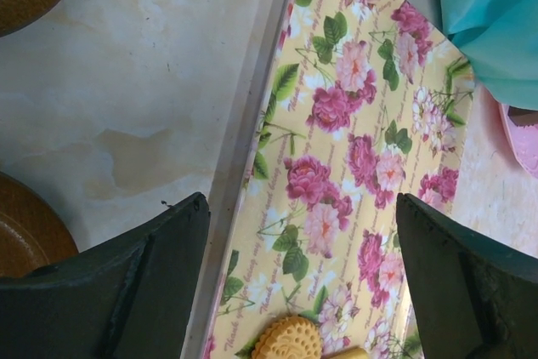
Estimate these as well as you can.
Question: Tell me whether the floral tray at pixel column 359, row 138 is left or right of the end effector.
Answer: Right

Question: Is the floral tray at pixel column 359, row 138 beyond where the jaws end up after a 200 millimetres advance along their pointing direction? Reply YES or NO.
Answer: NO

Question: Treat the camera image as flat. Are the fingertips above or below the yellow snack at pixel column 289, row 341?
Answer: Above

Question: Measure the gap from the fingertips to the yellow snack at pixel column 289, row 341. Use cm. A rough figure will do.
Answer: 11 centimetres

